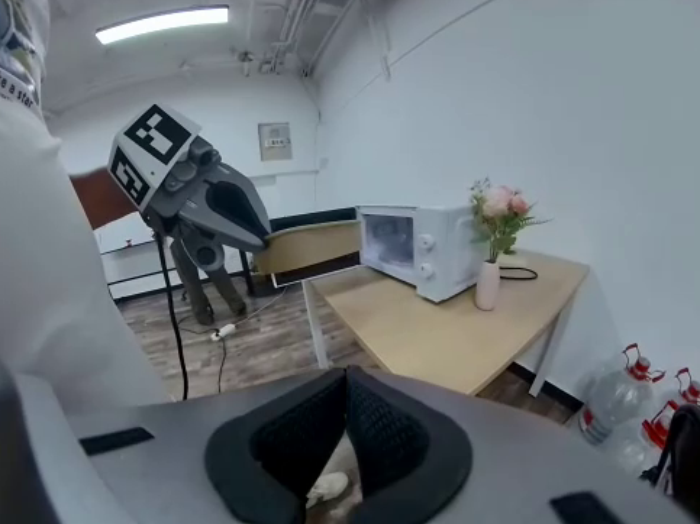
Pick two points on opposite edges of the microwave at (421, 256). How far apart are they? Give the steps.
True span ≈ 23.6 cm
Opposite edges: (421, 207), (421, 296)
Apparent span = 296 - 207 = 89 px
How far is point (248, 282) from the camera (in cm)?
257.6
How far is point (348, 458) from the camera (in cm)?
75.3
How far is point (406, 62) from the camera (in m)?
1.310
